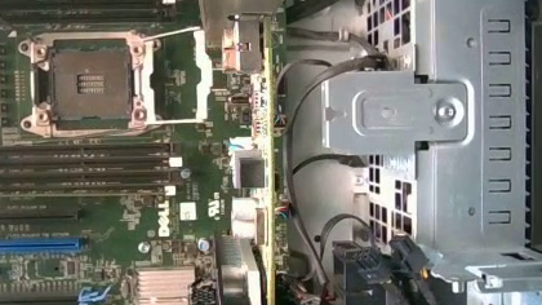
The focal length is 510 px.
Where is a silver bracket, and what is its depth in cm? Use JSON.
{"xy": [377, 113], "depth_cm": 29.8}
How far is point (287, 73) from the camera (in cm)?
38.2
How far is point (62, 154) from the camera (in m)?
0.369
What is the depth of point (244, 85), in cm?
37.1
